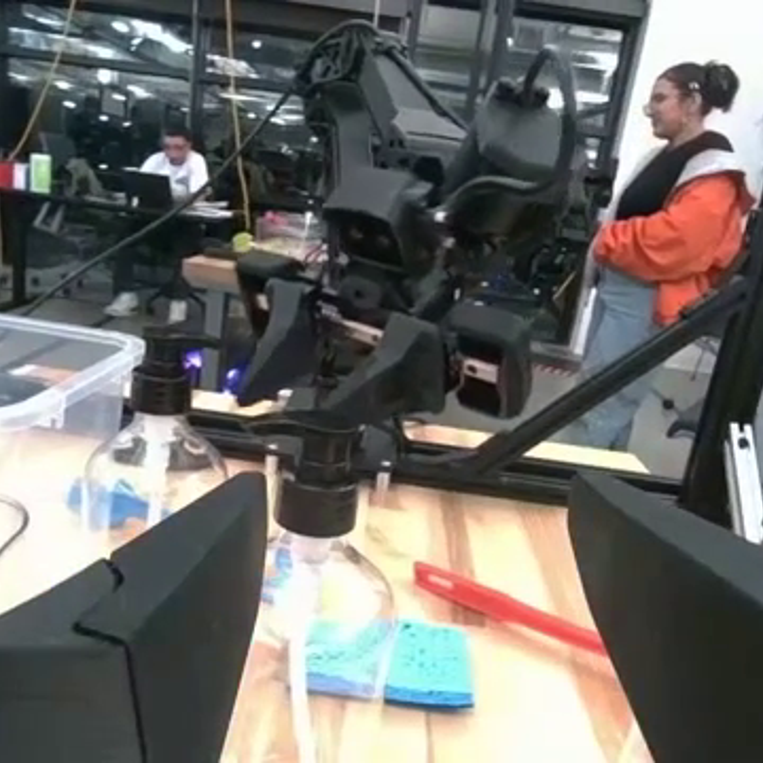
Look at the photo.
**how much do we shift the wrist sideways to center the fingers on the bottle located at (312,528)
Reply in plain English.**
Roughly 1.1 inches left for the bottle located at (312,528).

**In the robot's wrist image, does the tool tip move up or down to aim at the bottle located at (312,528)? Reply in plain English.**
Camera frame says down.

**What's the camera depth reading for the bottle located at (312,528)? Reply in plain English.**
Roughly 9.3 inches from the viewpoint.

